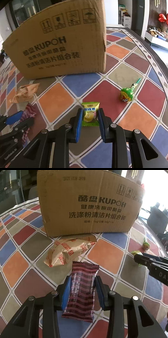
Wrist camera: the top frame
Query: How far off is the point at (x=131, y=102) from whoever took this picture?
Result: About 0.121 m.
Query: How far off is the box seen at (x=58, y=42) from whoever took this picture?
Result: About 0.112 m.
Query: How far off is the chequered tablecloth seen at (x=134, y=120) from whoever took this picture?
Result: About 0.102 m.
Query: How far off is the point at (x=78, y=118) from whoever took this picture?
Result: About 0.086 m.
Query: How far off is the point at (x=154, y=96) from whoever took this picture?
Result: About 0.114 m.
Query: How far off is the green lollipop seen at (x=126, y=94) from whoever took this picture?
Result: About 0.109 m.
